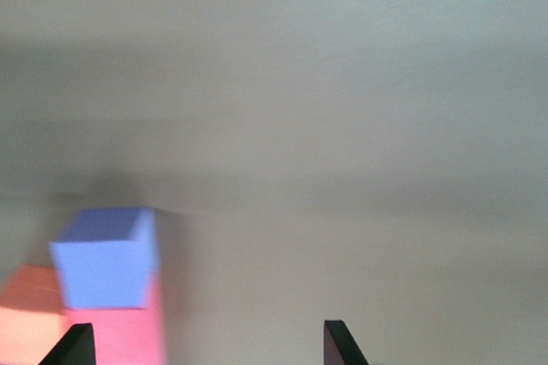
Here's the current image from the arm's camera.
(1) If the photo is revealed on screen with a downward wipe, which of the red block located at (24, 320) or the blue block located at (105, 255) shows up first?
Solution: the blue block
(2) Because of the red block located at (24, 320), which side of the frame is the safe lane, right or left?
Solution: right
(3) To centre the blue block located at (105, 255) in the frame, would a right or left pan of the camera help?
Solution: left
(4) With x increasing rightward, is the step dx from the blue block located at (105, 255) to the image centre positive?
Solution: yes
